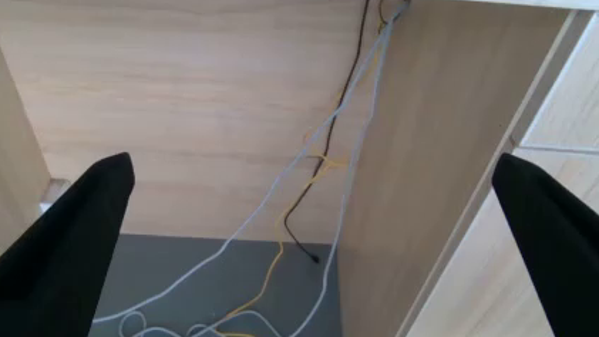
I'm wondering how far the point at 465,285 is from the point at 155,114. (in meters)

about 0.729 metres

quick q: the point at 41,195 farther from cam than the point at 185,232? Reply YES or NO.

NO

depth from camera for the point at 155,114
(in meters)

about 1.046 metres

